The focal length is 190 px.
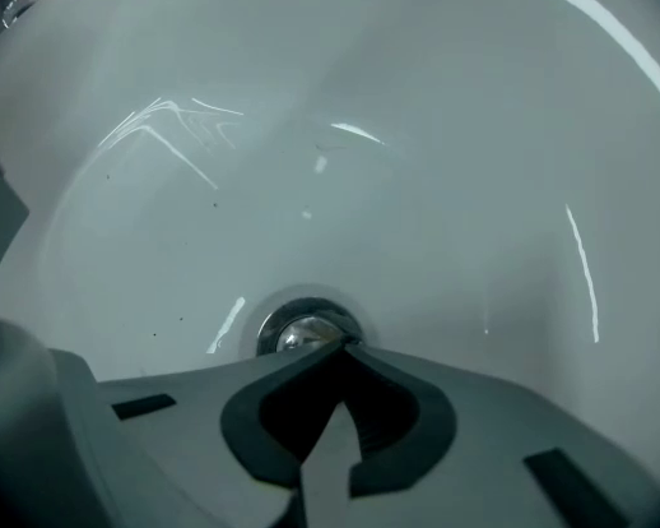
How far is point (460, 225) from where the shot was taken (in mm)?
116

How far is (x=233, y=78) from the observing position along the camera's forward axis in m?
0.151

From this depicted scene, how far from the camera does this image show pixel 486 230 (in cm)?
10.9

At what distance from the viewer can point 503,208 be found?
0.102 meters

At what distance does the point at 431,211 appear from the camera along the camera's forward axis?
12.4cm

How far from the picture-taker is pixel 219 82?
15.5 centimetres

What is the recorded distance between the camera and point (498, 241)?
0.350 feet

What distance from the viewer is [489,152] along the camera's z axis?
99 millimetres

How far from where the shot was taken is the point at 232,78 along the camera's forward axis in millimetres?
151
